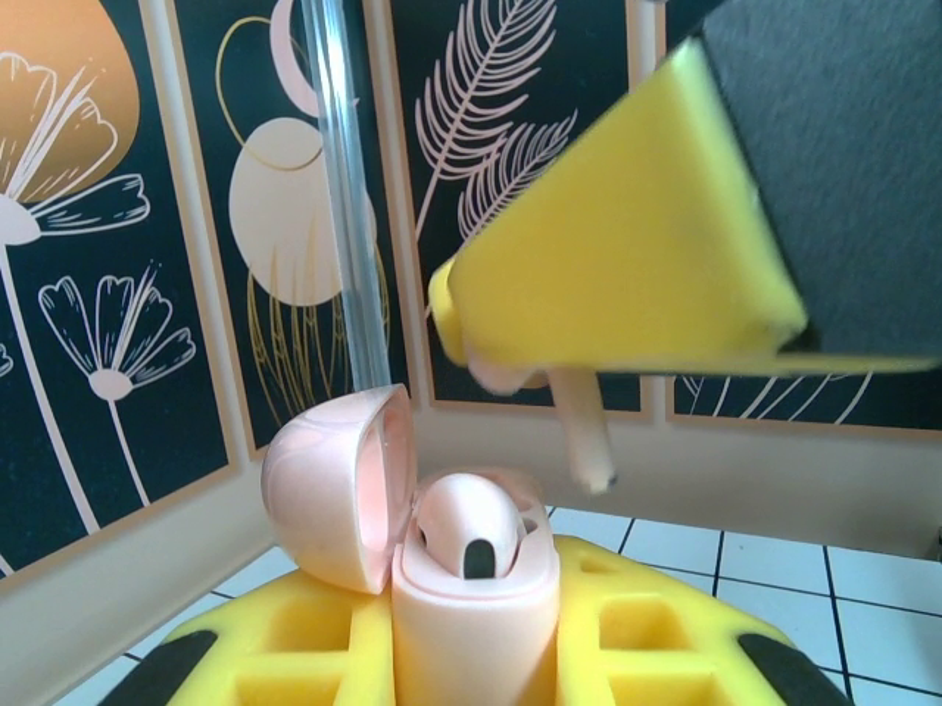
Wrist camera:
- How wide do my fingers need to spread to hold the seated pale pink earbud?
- 1.3cm
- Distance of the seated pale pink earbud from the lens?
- 6.8cm
